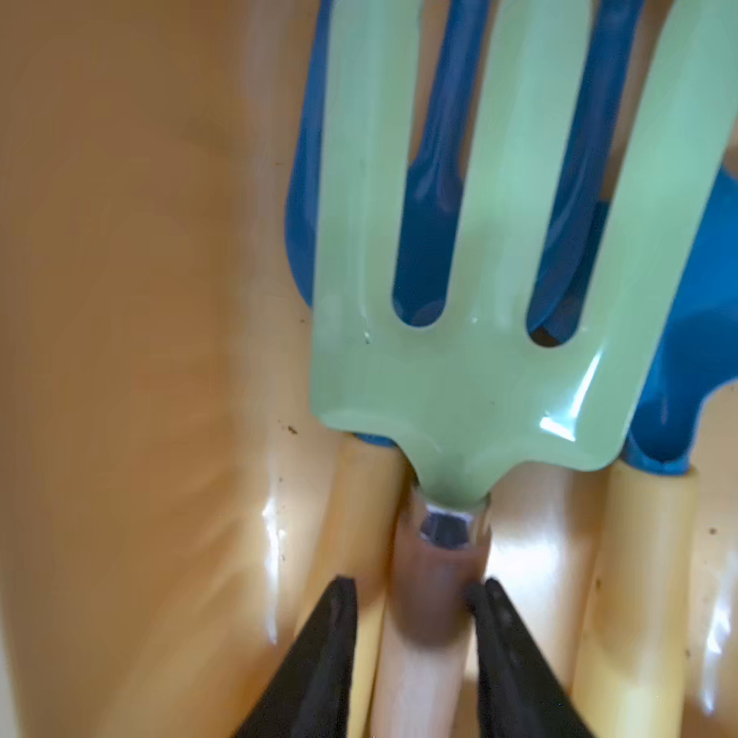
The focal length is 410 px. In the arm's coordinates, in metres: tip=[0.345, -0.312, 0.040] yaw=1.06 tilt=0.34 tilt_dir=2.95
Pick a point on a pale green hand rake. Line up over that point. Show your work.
Pale green hand rake: pixel (473, 396)
Going straight down, the gripper lands at: (416, 600)
Gap right in the image ≈ 0.013 m
Gap up in the image ≈ 0.045 m
Image right, in the arm's axes = (cos(yaw), sin(yaw)) = (cos(1.06), sin(1.06)) = (0.489, 0.872)
Image up, in the arm's axes = (-sin(yaw), cos(yaw)) = (-0.872, 0.489)
Move = gap right × image right + gap up × image up = 0.013 × (0.489, 0.872) + 0.045 × (-0.872, 0.489) = (-0.033, 0.033) m
New position = tip + move = (0.345, -0.312) + (-0.033, 0.033) = (0.312, -0.279) m
Length of the move = √((-0.033)² + 0.033²) = 0.047 m
Lined up already (within 0.02 m)? 0.047 ≥ 0.02, so no
